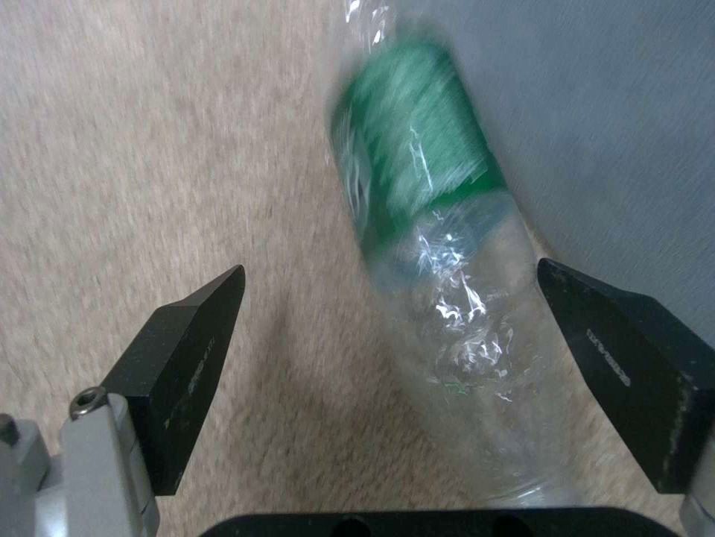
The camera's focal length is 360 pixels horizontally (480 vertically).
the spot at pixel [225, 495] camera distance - 14.3 cm.
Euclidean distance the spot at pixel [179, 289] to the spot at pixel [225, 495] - 7.3 cm.
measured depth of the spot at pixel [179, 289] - 17.0 cm.
